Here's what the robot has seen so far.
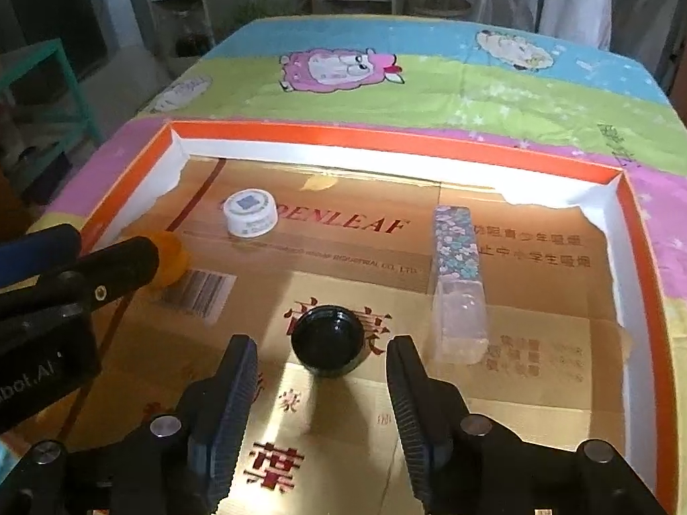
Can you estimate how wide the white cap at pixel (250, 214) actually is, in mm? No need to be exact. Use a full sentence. To grasp the white cap at pixel (250, 214), the gripper must open about 30 millimetres.
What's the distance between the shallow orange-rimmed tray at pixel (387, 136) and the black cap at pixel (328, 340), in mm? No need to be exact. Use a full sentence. Going straight from the shallow orange-rimmed tray at pixel (387, 136) to the black cap at pixel (328, 340) covers 126 millimetres.
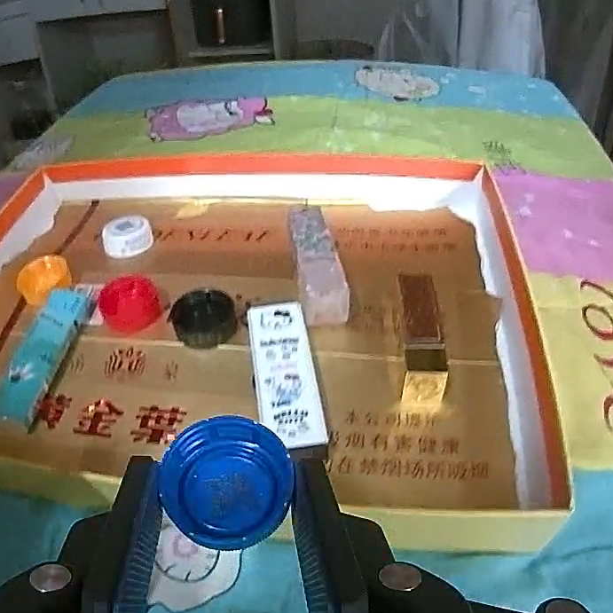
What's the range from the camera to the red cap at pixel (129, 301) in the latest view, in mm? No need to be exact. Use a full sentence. Measured from the camera, the red cap at pixel (129, 301) in the latest view is 268 millimetres away.
